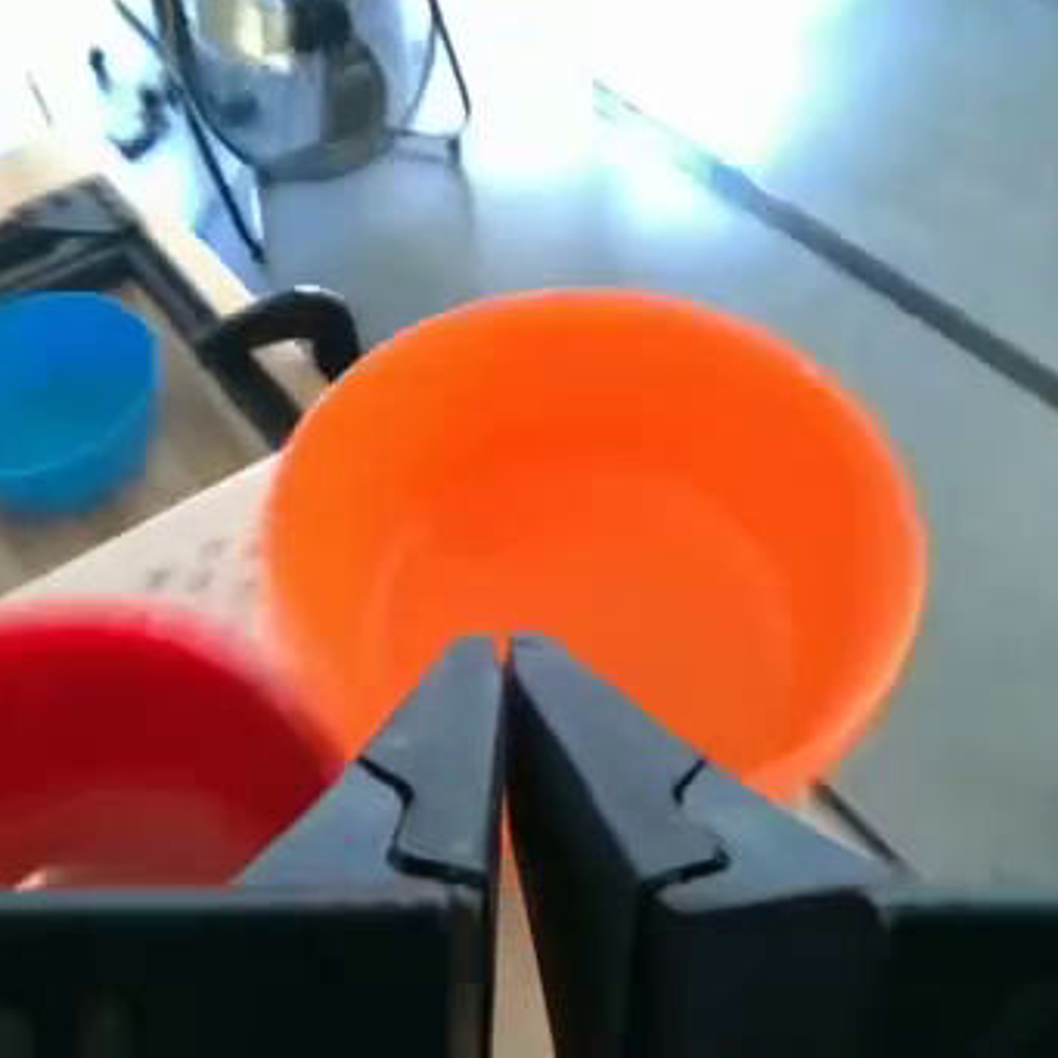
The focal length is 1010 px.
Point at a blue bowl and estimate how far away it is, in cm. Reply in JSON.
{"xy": [32, 389], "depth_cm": 51.2}
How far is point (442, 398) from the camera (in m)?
0.214
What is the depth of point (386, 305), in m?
1.811
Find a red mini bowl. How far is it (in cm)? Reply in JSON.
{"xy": [66, 746], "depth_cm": 18.6}
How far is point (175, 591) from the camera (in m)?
0.432
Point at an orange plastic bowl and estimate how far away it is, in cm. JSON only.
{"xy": [591, 473], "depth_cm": 21.9}
